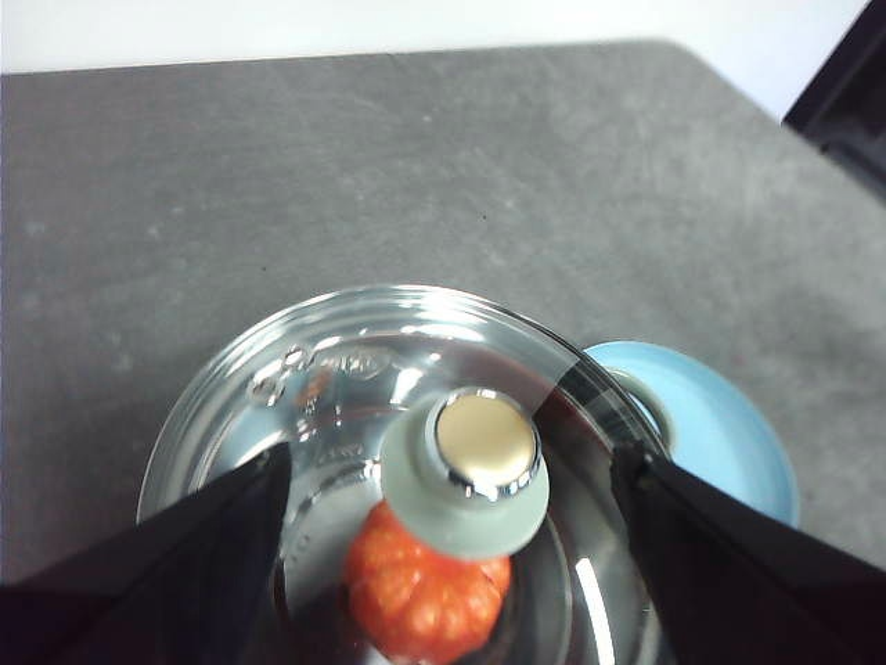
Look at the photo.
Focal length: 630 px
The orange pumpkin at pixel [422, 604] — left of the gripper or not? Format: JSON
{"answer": true}
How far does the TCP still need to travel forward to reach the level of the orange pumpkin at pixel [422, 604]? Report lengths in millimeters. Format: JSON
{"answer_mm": 91}
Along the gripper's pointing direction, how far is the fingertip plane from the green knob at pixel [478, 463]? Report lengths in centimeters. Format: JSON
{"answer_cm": 8.2}
